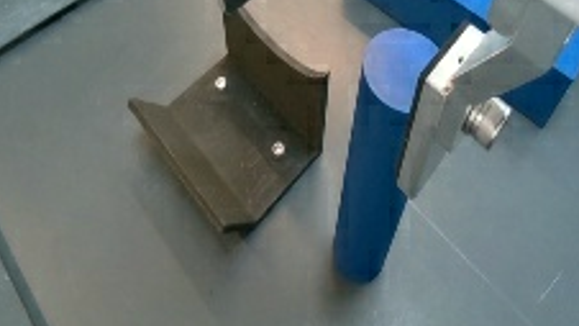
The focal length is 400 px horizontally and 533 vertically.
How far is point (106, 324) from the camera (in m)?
0.279
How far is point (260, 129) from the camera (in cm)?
34.7
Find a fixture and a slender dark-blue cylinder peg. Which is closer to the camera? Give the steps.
Fixture: pixel (236, 132), depth ≈ 34.5 cm
Slender dark-blue cylinder peg: pixel (367, 165), depth ≈ 20.9 cm
Depths: 20.9 < 34.5
Closer: slender dark-blue cylinder peg
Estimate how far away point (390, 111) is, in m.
0.177
